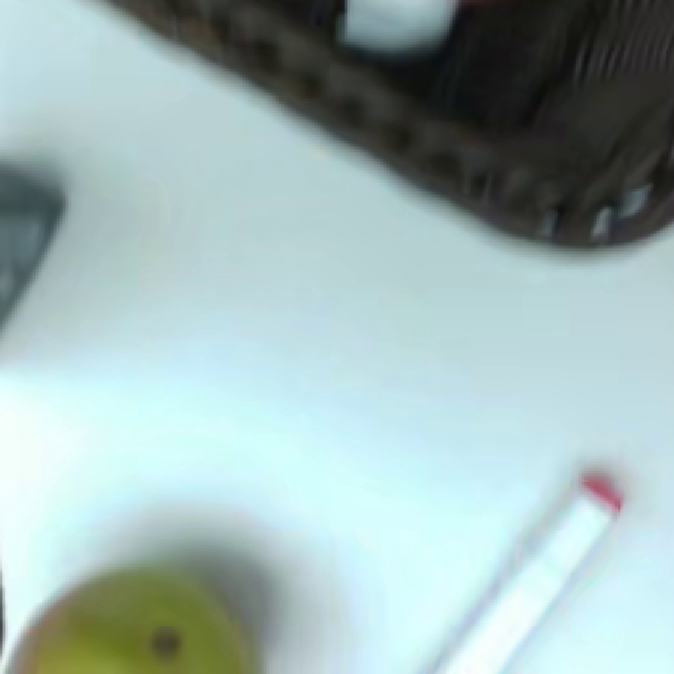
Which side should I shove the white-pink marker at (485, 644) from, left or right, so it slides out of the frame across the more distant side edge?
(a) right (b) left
a
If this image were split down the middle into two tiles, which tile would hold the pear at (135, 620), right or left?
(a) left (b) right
a
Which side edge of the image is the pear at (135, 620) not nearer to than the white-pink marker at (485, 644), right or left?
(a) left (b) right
b
